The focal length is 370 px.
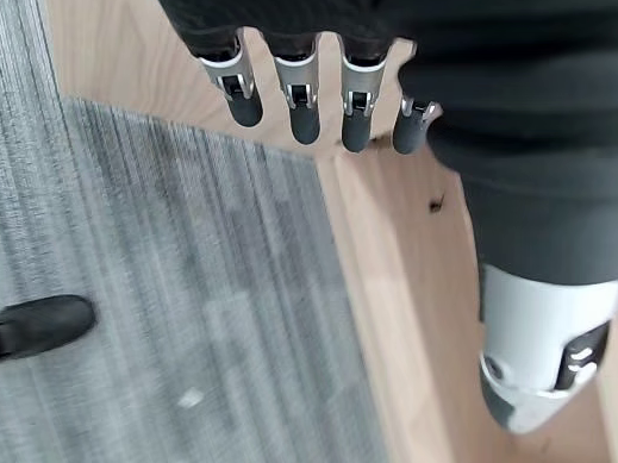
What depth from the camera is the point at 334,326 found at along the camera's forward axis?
74.0 cm

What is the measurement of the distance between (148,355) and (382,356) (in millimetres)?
410

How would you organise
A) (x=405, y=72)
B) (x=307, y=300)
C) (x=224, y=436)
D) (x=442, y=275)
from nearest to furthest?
1. (x=405, y=72)
2. (x=224, y=436)
3. (x=307, y=300)
4. (x=442, y=275)

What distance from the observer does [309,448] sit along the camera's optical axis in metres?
0.687

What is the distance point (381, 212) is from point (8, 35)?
24.79 inches

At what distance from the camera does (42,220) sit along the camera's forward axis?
0.523 metres

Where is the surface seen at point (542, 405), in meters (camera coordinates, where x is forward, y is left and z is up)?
(0.081, -0.053, -0.039)

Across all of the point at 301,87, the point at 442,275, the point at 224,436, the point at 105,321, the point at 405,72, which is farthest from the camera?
the point at 442,275

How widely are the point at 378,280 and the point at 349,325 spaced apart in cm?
11.6

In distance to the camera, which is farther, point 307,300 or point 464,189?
point 307,300

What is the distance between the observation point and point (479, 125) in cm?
6.2

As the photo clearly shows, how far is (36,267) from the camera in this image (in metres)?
0.514

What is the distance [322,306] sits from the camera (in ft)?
2.394

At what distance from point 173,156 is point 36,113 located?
178 mm

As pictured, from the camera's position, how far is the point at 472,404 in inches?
31.71

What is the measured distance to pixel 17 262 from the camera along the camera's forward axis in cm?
50.5

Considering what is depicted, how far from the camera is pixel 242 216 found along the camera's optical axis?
2.178 ft

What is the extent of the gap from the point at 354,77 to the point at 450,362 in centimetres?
78.9

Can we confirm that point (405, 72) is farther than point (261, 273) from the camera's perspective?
No

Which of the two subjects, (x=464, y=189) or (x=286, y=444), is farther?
(x=286, y=444)

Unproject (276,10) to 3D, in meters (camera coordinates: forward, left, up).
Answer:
(0.073, 0.006, 0.043)

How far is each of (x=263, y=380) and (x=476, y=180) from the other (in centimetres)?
65.8

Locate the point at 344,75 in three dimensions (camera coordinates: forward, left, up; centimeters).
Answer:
(14.3, -1.4, 6.0)
